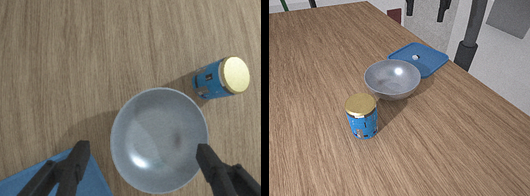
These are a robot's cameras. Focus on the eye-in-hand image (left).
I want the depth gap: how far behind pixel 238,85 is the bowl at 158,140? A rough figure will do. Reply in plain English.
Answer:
It's 6 centimetres deeper.
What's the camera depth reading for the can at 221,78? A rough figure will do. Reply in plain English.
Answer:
Depth: 36 centimetres.
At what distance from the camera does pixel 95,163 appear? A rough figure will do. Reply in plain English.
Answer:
Somewhere near 38 centimetres.
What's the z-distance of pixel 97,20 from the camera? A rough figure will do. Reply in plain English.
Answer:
It's roughly 42 centimetres from the lens.
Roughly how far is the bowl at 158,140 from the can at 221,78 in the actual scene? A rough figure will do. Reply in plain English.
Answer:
About 17 centimetres, straight-line.
